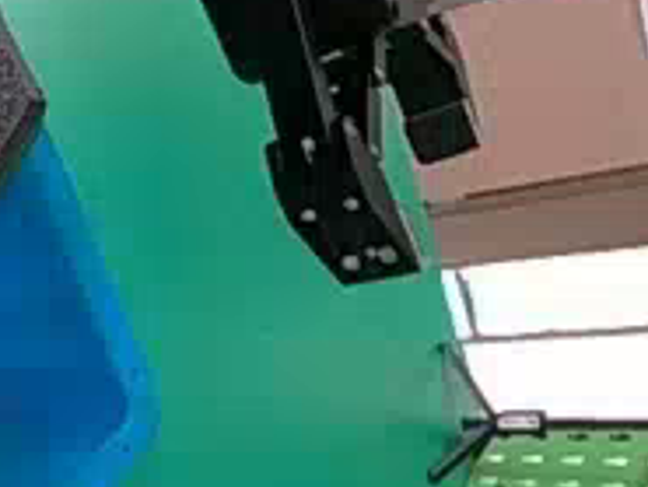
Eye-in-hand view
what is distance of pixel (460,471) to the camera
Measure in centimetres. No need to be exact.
around 102 centimetres
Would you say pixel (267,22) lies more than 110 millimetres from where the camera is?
yes
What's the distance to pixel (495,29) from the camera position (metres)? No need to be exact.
around 2.37 metres
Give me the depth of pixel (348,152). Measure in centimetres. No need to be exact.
around 21 centimetres
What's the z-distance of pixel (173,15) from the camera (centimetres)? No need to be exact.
around 60 centimetres
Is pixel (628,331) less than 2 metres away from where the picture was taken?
yes
